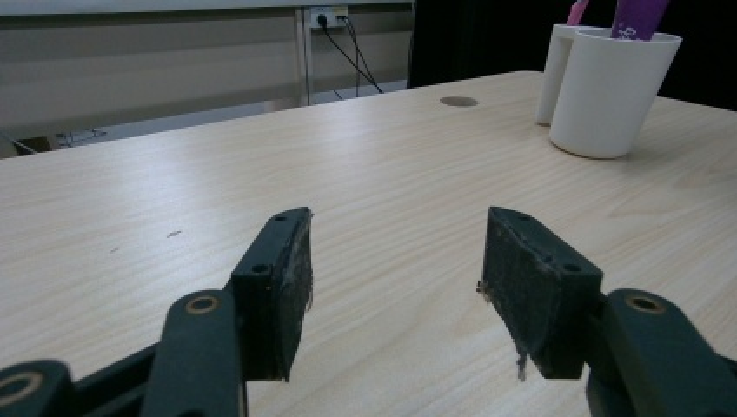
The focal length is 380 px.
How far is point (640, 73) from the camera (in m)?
0.29
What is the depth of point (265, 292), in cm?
7.1
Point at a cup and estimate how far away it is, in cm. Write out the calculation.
Pixel: (605, 72)
Edge pixels: (594, 157), (615, 38)
Size in pixels = √((615 − 594)² + (157 − 38)²) = 121 px
Physical size ≈ 9.6 cm
Depth = focal length × physical size / size in pixels = 380 × 9.6 / 121 = 30.1 cm
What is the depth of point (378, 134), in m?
0.38
